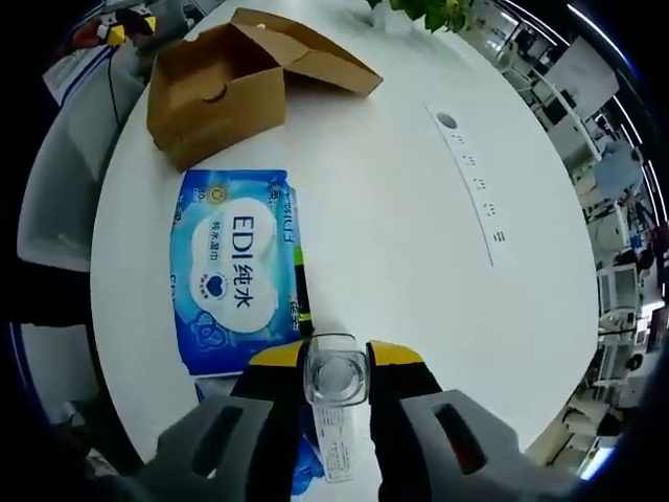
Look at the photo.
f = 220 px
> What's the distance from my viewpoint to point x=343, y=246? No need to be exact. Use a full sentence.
Measured from the camera, point x=343, y=246 is 220 mm away.
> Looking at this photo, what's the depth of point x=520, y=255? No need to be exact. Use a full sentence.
From the lens, point x=520, y=255 is about 252 mm away.
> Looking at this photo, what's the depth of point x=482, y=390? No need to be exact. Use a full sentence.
The distance from the camera to point x=482, y=390 is 196 mm.
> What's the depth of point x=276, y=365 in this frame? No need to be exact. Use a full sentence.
The estimated depth of point x=276, y=365 from the camera is 79 mm.
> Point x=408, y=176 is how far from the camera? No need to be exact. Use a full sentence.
Relative to the camera, point x=408, y=176 sits at a depth of 253 mm.
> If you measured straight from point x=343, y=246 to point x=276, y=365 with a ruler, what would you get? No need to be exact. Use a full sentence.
A string stretched from point x=343, y=246 to point x=276, y=365 would measure 153 mm.
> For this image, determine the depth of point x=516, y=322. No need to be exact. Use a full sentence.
In this image, the depth of point x=516, y=322 is roughly 225 mm.
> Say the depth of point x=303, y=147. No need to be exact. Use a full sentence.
The distance from the camera to point x=303, y=147 comes out to 245 mm.
